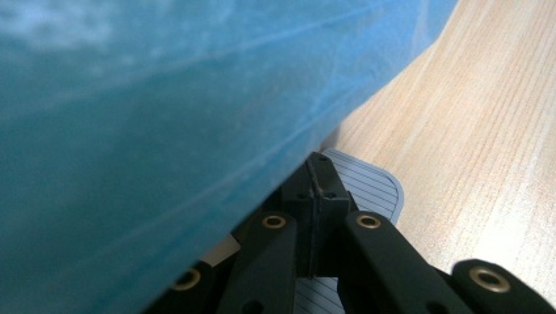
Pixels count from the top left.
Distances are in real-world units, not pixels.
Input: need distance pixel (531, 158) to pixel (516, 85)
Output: 4.5 centimeters
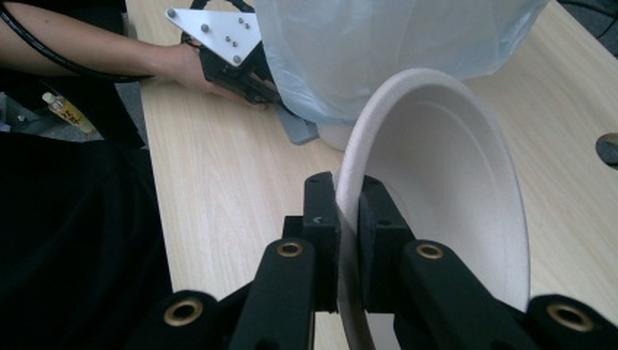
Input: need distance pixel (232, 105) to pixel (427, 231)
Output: 32.0 centimeters
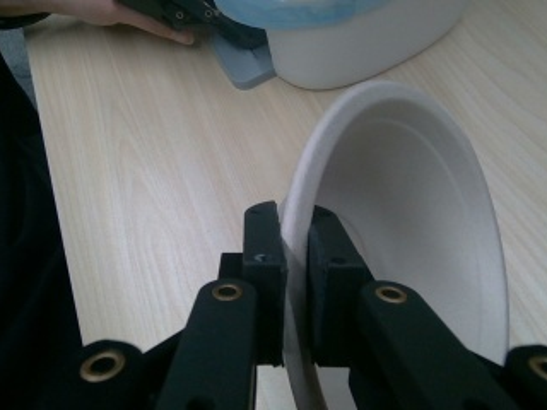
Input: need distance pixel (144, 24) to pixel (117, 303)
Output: 22.3 centimeters
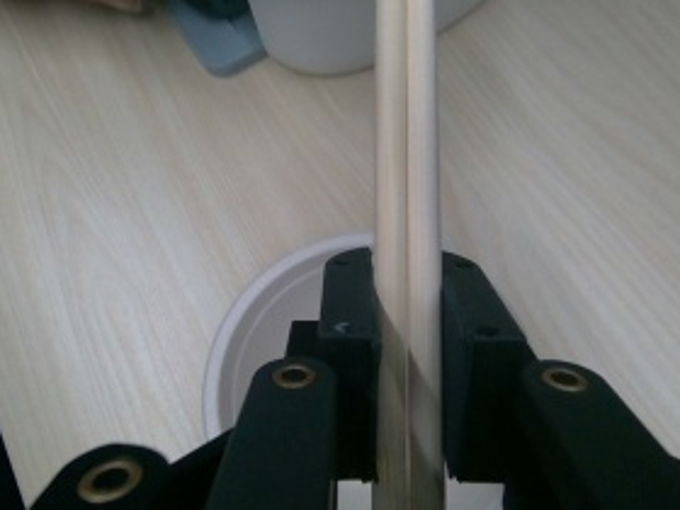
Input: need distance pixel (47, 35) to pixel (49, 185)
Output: 10.7 centimeters
